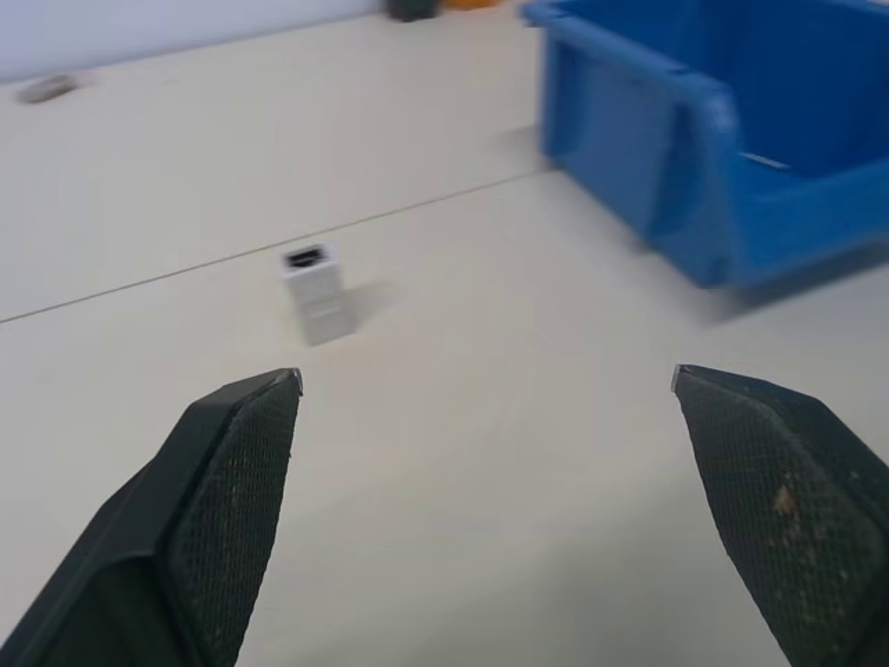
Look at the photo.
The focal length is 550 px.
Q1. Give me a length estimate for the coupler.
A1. It measures roughly 3.7 centimeters.

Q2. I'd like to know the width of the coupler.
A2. It measures about 2.0 centimeters.

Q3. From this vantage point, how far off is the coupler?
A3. Estimated at 20.8 centimeters.

